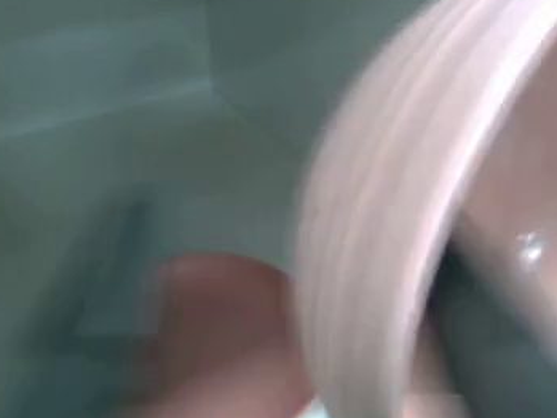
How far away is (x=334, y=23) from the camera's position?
488 millimetres

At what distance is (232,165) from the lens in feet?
1.883

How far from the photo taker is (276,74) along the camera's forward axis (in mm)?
591

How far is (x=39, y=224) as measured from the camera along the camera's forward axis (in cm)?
45.5

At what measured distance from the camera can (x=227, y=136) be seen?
624 mm

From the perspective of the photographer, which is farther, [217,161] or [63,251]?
[217,161]

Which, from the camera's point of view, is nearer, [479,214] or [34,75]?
[479,214]

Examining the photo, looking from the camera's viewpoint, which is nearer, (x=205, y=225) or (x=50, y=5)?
(x=205, y=225)

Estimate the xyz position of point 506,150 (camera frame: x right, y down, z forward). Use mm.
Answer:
(69, -18, 169)

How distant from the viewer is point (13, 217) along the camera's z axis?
457 mm

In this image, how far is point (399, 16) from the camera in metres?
0.422

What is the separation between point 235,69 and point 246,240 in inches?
11.25

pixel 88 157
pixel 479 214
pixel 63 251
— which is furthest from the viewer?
pixel 88 157

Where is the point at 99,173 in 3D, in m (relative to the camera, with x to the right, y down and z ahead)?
(-0.185, -0.037, 0.534)

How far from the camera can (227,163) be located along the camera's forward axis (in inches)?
22.70

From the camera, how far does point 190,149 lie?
0.594 metres

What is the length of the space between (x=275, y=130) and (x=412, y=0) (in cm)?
24.8

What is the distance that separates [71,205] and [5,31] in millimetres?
254

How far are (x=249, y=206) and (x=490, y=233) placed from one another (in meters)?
0.349

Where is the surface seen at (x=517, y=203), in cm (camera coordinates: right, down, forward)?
(7.8, -0.2, 18.0)

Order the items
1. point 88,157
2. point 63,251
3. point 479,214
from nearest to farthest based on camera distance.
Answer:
point 479,214
point 63,251
point 88,157

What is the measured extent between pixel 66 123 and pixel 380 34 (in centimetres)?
37.1

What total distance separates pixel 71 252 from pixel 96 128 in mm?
225
